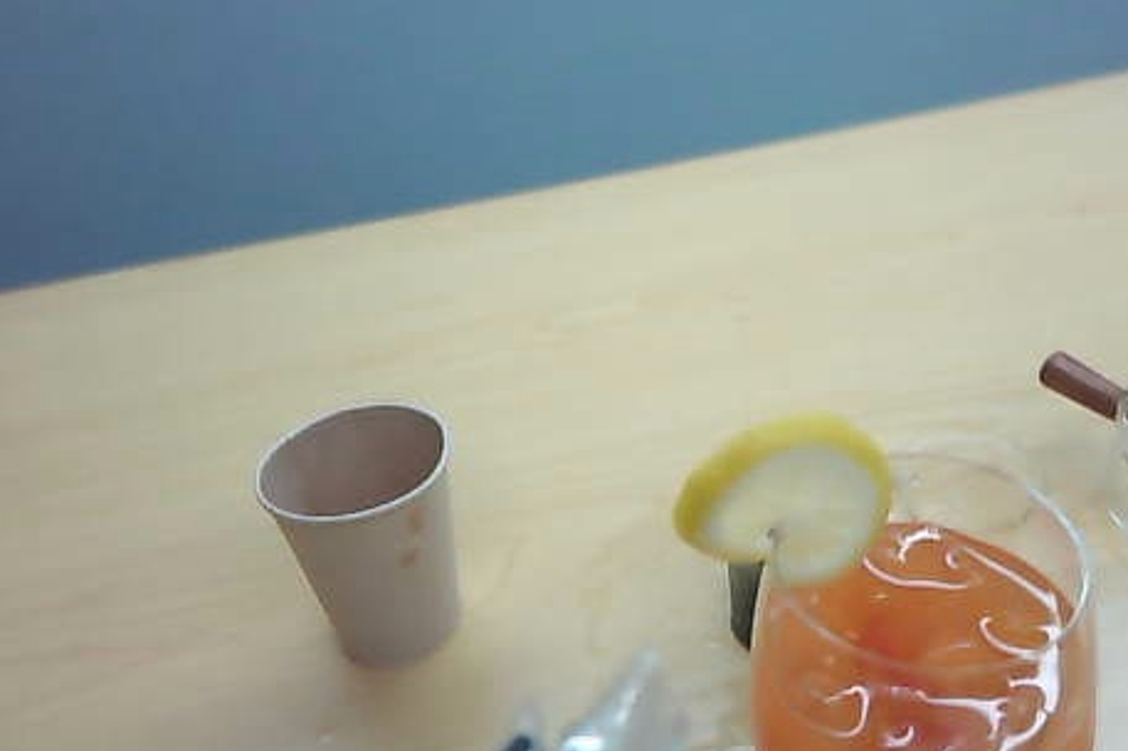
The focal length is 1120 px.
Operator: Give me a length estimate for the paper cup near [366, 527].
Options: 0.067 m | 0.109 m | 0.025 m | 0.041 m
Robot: 0.109 m
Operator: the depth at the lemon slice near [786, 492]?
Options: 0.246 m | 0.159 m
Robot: 0.246 m
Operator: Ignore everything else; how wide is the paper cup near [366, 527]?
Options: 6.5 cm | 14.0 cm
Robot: 6.5 cm
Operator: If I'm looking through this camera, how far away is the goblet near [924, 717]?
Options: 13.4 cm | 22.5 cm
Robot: 22.5 cm
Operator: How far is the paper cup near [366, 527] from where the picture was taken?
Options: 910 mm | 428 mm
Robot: 428 mm
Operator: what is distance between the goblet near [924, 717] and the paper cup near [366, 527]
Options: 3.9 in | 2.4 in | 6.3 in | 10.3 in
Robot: 10.3 in
